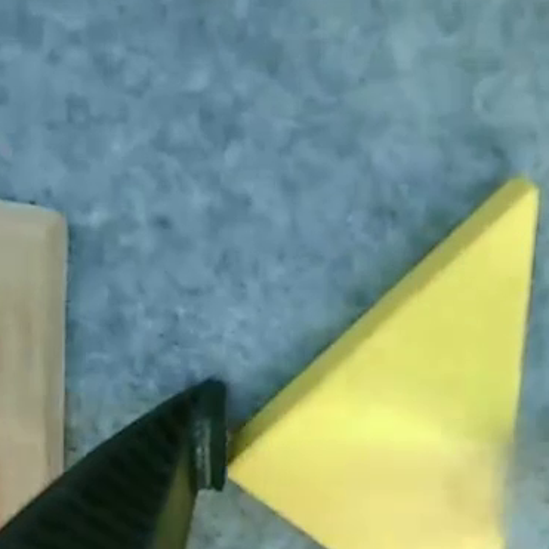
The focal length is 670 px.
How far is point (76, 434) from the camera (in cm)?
12.1
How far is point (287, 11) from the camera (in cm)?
9.2
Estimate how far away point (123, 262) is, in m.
0.11
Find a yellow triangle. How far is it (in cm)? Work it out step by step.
Location: (378, 453)
Edges: (288, 386), (515, 408)
Span in pixels = sqrt((515 - 288)^2 + (408 - 386)^2) = 228 px
Physical span ≈ 3.7 cm
Distance = focal length * physical span / span in pixels = 670 * 3.7 / 228 = 10.9 cm
